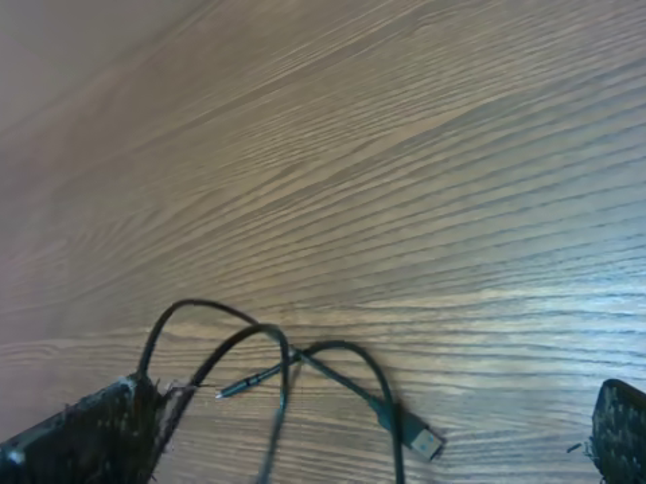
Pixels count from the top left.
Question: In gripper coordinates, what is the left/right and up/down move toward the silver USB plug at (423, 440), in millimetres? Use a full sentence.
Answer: The alignment correction needed for the silver USB plug at (423, 440) in the end effector's frame is 21 mm to the right and 129 mm down.

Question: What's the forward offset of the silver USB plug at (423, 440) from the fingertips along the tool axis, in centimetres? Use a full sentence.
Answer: Along where the gripper points, the separation between its tips and the silver USB plug at (423, 440) is 10.1 cm.

